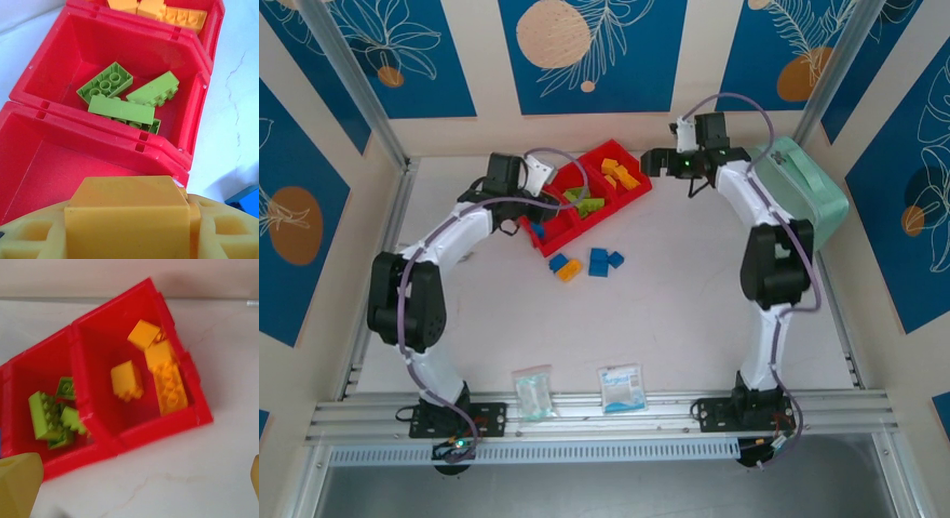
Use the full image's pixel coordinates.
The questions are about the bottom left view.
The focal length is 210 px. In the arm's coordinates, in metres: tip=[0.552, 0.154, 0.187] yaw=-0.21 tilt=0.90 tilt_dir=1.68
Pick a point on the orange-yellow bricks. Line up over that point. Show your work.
Orange-yellow bricks: at (158, 375)
Spot straight below the gripper: (201, 468)
Error right in the picture ≈ -0.039 m
Error up in the picture ≈ 0.109 m
Picture right, in the arm's axes = (cos(yaw), sin(yaw)) = (cos(-0.21), sin(-0.21)) = (0.978, -0.208)
Picture up, in the arm's axes = (-sin(yaw), cos(yaw)) = (0.208, 0.978)
Move = error right · picture right + error up · picture up = -0.039 · (0.978, -0.208) + 0.109 · (0.208, 0.978) = (-0.015, 0.115) m
New position = tip + move = (0.552, 0.154) + (-0.015, 0.115) = (0.537, 0.269) m
Length of the move = √((-0.015)² + 0.115²) = 0.116 m
Already lined up (within 0.02 m)? 0.116 ≥ 0.02, so no
